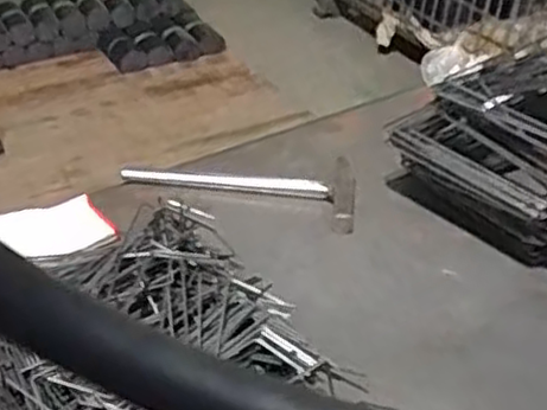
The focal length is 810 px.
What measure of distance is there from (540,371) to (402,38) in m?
2.130

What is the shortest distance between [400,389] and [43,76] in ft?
6.502

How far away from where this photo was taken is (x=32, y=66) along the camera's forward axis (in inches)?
96.32

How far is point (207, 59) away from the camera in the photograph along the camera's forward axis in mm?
2528

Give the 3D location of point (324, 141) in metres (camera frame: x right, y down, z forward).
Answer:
(0.064, -0.082, 1.102)

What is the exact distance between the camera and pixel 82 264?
30.58 inches

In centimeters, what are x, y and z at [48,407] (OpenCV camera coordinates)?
(-18.2, 16.4, 63.1)

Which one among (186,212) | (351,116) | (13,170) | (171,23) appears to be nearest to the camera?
(186,212)

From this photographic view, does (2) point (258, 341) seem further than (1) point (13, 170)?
No

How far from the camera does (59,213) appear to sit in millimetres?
856

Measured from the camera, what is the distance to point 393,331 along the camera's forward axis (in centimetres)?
75.9

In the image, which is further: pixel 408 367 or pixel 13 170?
pixel 13 170

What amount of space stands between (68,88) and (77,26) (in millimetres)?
223

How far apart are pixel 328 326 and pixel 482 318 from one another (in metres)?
0.144

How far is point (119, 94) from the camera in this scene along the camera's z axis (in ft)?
7.851

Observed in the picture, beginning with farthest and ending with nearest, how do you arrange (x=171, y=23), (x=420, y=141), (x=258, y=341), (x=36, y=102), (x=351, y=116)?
1. (x=171, y=23)
2. (x=36, y=102)
3. (x=351, y=116)
4. (x=420, y=141)
5. (x=258, y=341)

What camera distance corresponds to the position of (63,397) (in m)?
0.633

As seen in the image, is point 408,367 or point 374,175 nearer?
point 408,367

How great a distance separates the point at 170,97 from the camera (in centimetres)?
235.0

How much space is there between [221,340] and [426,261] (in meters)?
0.271

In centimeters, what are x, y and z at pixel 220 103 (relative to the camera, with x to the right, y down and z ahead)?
(-15.3, -28.4, 230.9)

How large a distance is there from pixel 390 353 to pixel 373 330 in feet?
0.117

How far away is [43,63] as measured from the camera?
2.456 m
